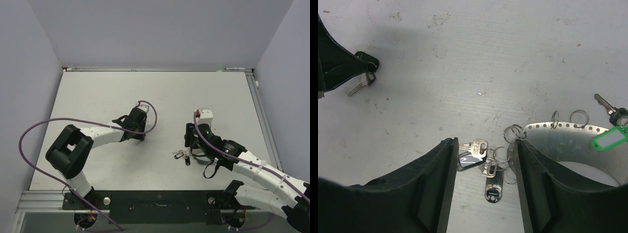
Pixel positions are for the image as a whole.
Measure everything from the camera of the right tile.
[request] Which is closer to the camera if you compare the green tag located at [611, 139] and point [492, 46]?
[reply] The green tag located at [611, 139]
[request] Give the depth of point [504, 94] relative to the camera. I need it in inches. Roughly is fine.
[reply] 11 in
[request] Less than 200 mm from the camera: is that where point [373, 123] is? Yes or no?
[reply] No
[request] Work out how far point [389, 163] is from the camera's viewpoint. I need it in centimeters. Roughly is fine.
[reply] 31 cm
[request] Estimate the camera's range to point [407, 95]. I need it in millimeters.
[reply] 314 mm
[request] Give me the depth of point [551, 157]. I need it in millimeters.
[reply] 264 mm
